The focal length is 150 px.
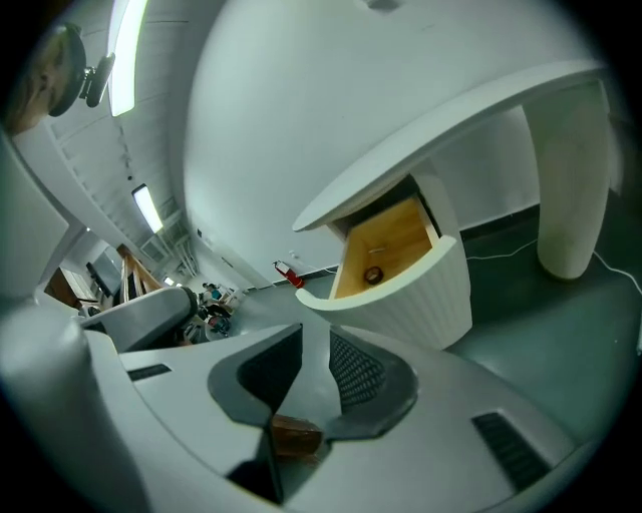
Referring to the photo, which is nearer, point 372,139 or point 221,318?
point 372,139

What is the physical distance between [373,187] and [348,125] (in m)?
0.639

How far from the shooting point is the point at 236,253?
7.906 feet

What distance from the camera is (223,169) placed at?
114.4cm

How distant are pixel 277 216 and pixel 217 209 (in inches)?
40.69

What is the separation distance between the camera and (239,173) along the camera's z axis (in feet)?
3.641

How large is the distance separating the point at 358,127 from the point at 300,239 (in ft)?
3.375

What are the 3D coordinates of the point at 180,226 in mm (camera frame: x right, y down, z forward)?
(-3209, -585, 2722)

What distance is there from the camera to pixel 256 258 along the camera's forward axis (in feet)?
7.107

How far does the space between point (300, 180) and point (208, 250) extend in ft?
11.203

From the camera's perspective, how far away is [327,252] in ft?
4.581

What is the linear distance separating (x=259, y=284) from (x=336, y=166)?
2984 millimetres

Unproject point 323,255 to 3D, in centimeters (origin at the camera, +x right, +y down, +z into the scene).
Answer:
(3.8, 3.5, 145.1)

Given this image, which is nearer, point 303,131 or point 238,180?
point 303,131

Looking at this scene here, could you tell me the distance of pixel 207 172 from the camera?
1.260 m

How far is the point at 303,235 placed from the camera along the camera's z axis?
135.8 cm

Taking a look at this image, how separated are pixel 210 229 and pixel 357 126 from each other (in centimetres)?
262.2

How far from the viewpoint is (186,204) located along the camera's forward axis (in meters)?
2.006

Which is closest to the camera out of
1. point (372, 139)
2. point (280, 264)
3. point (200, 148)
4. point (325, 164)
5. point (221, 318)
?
point (372, 139)

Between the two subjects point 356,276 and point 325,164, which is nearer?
point 356,276

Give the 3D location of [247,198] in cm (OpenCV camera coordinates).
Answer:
(-67.9, -50.3, 129.8)

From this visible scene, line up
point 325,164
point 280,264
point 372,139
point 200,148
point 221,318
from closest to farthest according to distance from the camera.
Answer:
1. point 372,139
2. point 325,164
3. point 200,148
4. point 280,264
5. point 221,318

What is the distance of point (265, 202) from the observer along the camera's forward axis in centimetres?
124.3
